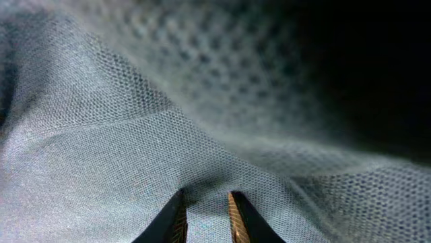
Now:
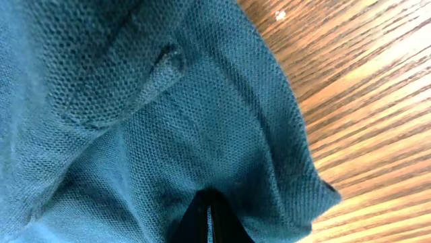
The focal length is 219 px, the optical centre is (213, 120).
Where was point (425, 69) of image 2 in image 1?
out of view
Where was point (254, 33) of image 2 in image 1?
out of view
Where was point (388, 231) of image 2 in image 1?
out of view
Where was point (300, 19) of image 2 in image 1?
out of view
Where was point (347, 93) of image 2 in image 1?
out of view
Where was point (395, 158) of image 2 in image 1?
out of view
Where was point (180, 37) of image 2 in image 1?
out of view
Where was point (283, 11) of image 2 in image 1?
out of view
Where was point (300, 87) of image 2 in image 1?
out of view
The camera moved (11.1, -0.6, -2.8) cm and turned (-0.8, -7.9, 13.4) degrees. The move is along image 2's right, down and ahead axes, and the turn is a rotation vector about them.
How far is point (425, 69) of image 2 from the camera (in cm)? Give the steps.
Match in image 1: out of view, so can't triangulate
Depth ~ 6.2 cm
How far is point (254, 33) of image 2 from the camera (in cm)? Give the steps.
Match in image 1: out of view, so can't triangulate
Depth ~ 6.4 cm
